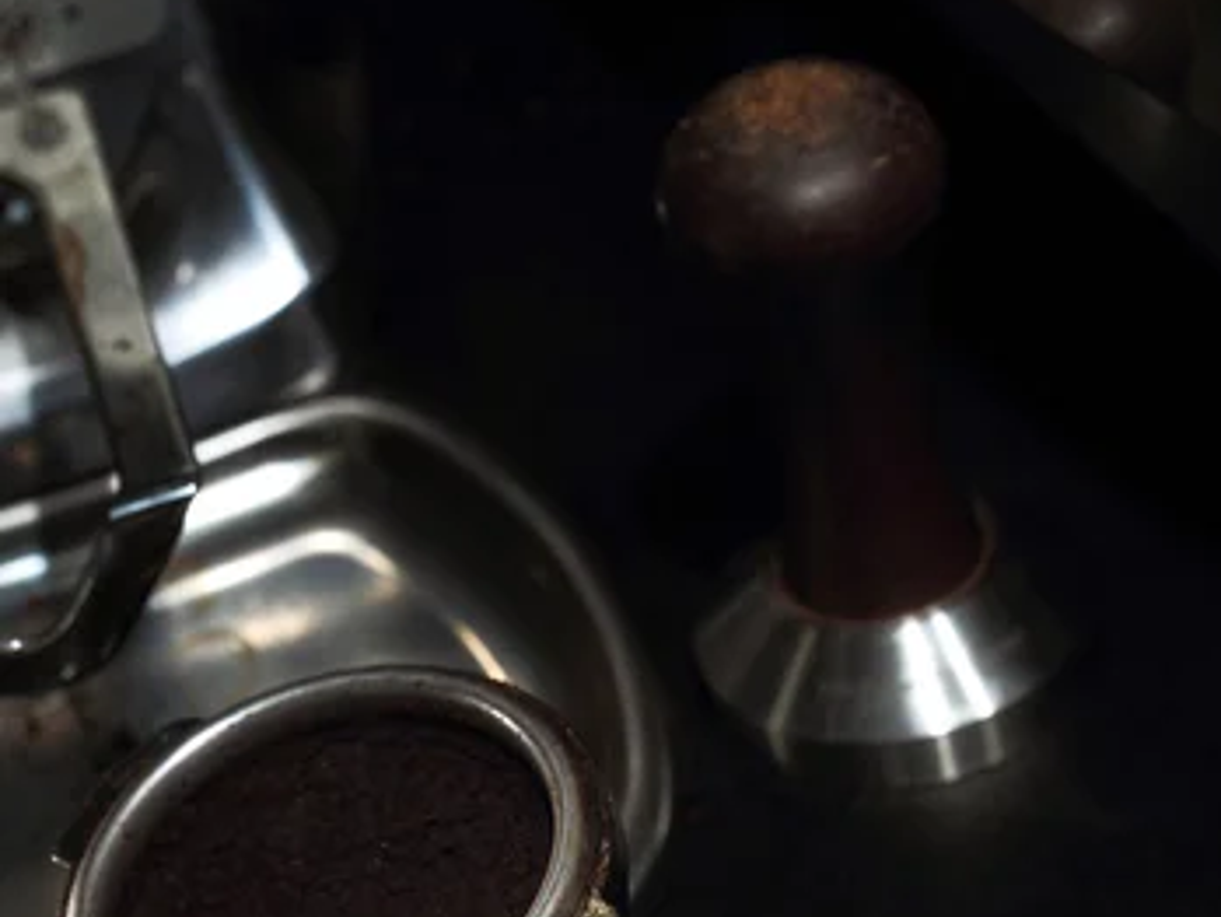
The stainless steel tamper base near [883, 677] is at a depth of 0.64m.
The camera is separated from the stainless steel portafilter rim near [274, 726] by 0.57m.
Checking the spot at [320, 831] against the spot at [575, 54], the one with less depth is the spot at [320, 831].
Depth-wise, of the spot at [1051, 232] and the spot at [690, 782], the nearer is the spot at [690, 782].
